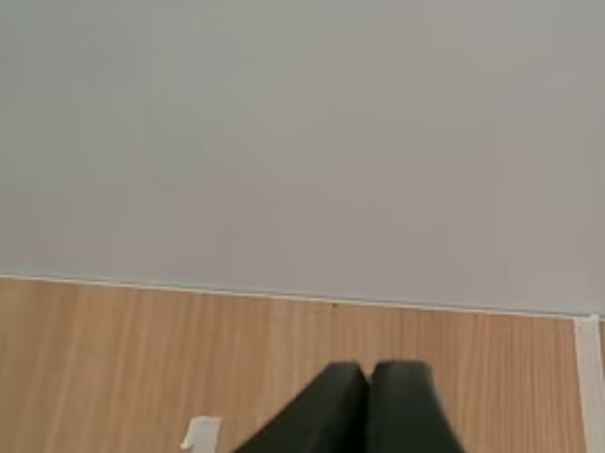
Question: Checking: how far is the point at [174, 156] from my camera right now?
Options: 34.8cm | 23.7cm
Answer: 34.8cm

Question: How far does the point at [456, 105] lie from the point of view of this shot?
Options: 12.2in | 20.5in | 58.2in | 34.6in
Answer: 12.2in

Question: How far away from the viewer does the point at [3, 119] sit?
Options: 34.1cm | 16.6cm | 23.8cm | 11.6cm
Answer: 34.1cm

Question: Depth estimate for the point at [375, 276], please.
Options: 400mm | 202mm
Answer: 400mm

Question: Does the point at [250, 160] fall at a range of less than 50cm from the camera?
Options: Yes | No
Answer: Yes

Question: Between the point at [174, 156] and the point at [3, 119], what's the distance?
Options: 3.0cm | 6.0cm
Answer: 6.0cm

